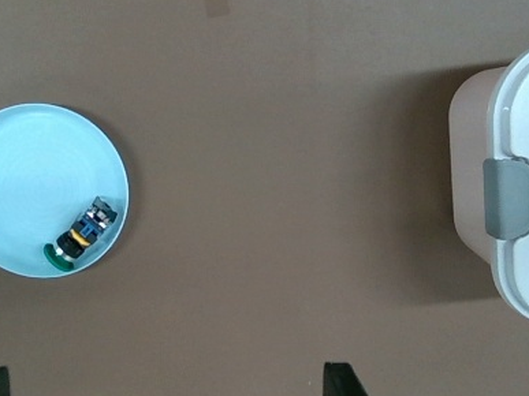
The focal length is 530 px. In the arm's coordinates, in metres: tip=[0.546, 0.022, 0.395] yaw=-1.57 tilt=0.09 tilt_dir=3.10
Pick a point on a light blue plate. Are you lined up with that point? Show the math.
Light blue plate: at (33, 164)
Where the gripper would land: (195, 165)
Gap right in the picture: about -0.171 m
Gap up in the picture: about 0.004 m
Picture right, in the arm's axes = (cos(yaw), sin(yaw)) = (cos(-1.57), sin(-1.57)) = (0.001, -1.000)
Picture up, in the arm's axes = (-sin(yaw), cos(yaw)) = (1.000, 0.001)
Move = gap right * picture right + gap up * picture up = -0.171 * (0.001, -1.000) + 0.004 * (1.000, 0.001) = (0.004, 0.171) m
Goal = tip + move = (0.546, 0.022) + (0.004, 0.171) = (0.550, 0.193) m
Distance to move = sqrt(0.004^2 + 0.171^2) = 0.171 m
Lined up (within 0.02 m)? 0.171 >= 0.02, so no
